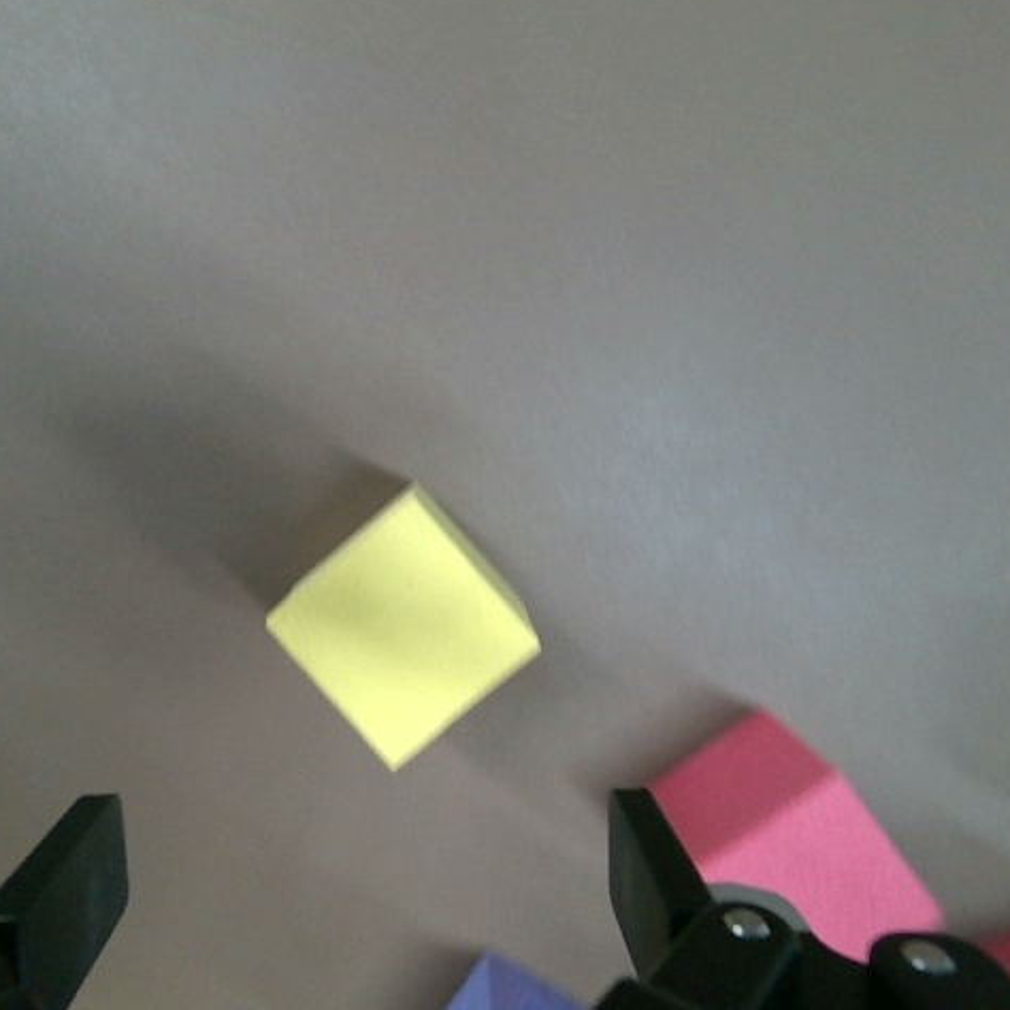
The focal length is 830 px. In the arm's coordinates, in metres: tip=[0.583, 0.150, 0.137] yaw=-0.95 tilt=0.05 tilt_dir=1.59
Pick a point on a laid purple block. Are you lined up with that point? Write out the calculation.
Laid purple block: pixel (495, 976)
Spot straight below the gripper: (394, 684)
Gap right in the image ≈ 0.032 m
Gap up in the image ≈ -0.129 m
Image right, in the arm's axes = (cos(yaw), sin(yaw)) = (cos(-0.95), sin(-0.95)) = (0.582, -0.813)
Image up, in the arm's axes = (-sin(yaw), cos(yaw)) = (0.813, 0.582)
Move = gap right × image right + gap up × image up = 0.032 × (0.582, -0.813) + (-0.129) × (0.813, 0.582) = (-0.086, -0.101) m
Goal = tip + move = (0.583, 0.150) + (-0.086, -0.101) = (0.497, 0.049) m
Distance to move = √((-0.086)² + (-0.101)²) = 0.133 m
Lined up (within 0.02 m)? 0.133 ≥ 0.02, so no
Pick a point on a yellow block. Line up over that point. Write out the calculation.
Yellow block: pixel (405, 627)
Spot straight below the gripper: (394, 684)
Gap right in the image ≈ 0.004 m
Gap up in the image ≈ 0.017 m
Image right, in the arm's axes = (cos(yaw), sin(yaw)) = (cos(-0.95), sin(-0.95)) = (0.582, -0.813)
Image up, in the arm's axes = (-sin(yaw), cos(yaw)) = (0.813, 0.582)
Move = gap right × image right + gap up × image up = 0.004 × (0.582, -0.813) + 0.017 × (0.813, 0.582) = (0.016, 0.007) m
Goal = tip + move = (0.583, 0.150) + (0.016, 0.007) = (0.599, 0.157) m
Distance to move = √(0.016² + 0.007²) = 0.017 m
Lined up before the move (within 0.02 m)? 0.017 < 0.02, so yes
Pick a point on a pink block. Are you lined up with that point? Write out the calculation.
Pink block: pixel (766, 817)
Spot straight below the gripper: (394, 684)
Gap right in the image ≈ 0.114 m
Gap up in the image ≈ -0.047 m
Image right, in the arm's axes = (cos(yaw), sin(yaw)) = (cos(-0.95), sin(-0.95)) = (0.582, -0.813)
Image up, in the arm's axes = (-sin(yaw), cos(yaw)) = (0.813, 0.582)
Move = gap right × image right + gap up × image up = 0.114 × (0.582, -0.813) + (-0.047) × (0.813, 0.582) = (0.028, -0.120) m
Goal = tip + move = (0.583, 0.150) + (0.028, -0.120) = (0.611, 0.030) m
Distance to move = √(0.028² + (-0.120)²) = 0.123 m
Lined up (within 0.02 m)? 0.123 ≥ 0.02, so no
